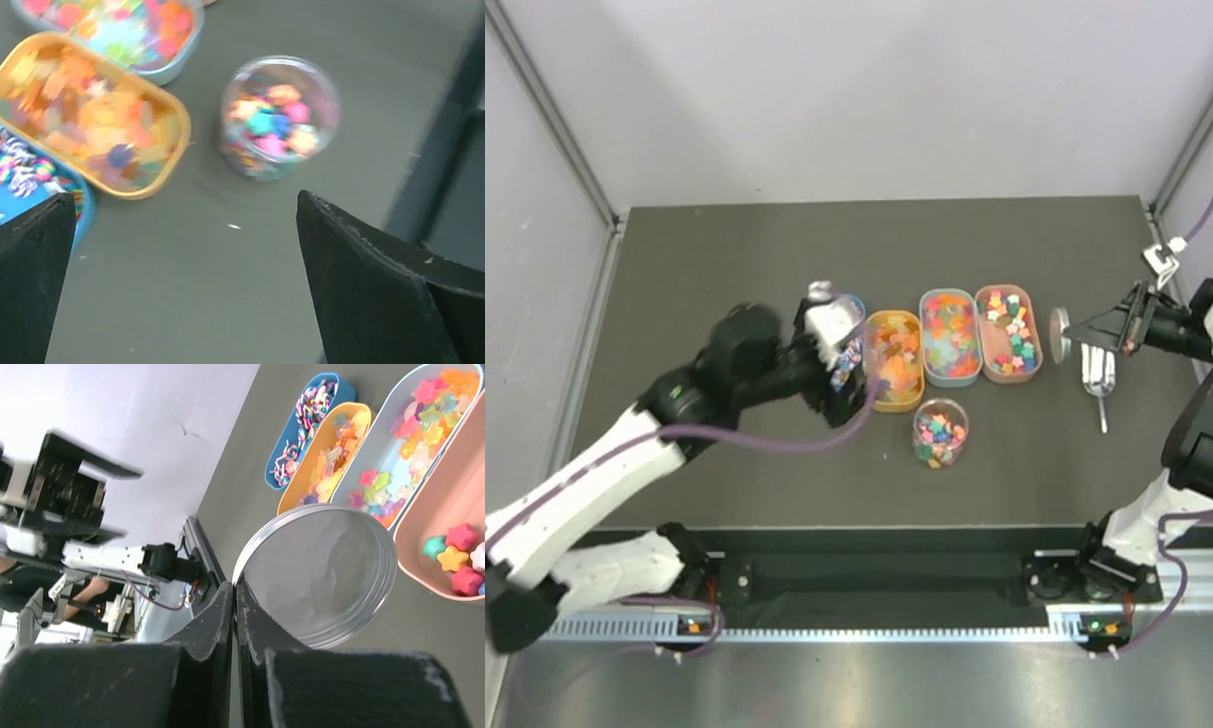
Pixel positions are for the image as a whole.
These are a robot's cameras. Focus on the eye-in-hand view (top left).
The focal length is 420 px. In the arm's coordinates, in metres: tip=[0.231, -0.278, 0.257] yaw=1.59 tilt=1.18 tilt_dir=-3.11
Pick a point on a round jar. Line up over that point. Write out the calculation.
Round jar: pixel (228, 121)
Going straight down, the gripper lands at: (195, 250)
Gap right in the image ≈ 0.030 m
Gap up in the image ≈ 0.104 m
Image right, in the arm's axes = (cos(yaw), sin(yaw)) = (cos(1.59), sin(1.59)) = (-0.019, 1.000)
Image up, in the arm's axes = (-sin(yaw), cos(yaw)) = (-1.000, -0.019)
Move = gap right × image right + gap up × image up = 0.030 × (-0.019, 1.000) + 0.104 × (-1.000, -0.019) = (-0.105, 0.028) m
Target = tip + move = (0.231, -0.278) + (-0.105, 0.028) = (0.126, -0.250) m
Length of the move = √((-0.105)² + 0.028²) = 0.109 m
Lined up already (within 0.02 m)? 0.109 ≥ 0.02, so no
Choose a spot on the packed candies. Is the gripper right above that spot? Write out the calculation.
Packed candies: pixel (271, 121)
Going straight down, the gripper lands at: (195, 250)
Gap right in the image ≈ 0.068 m
Gap up in the image ≈ 0.105 m
Image right, in the arm's axes = (cos(yaw), sin(yaw)) = (cos(1.59), sin(1.59)) = (-0.019, 1.000)
Image up, in the arm's axes = (-sin(yaw), cos(yaw)) = (-1.000, -0.019)
Move = gap right × image right + gap up × image up = 0.068 × (-0.019, 1.000) + 0.105 × (-1.000, -0.019) = (-0.106, 0.066) m
Target = tip + move = (0.231, -0.278) + (-0.106, 0.066) = (0.125, -0.212) m
Length of the move = √((-0.106)² + 0.066²) = 0.125 m
Lined up (within 0.02 m)? 0.125 ≥ 0.02, so no
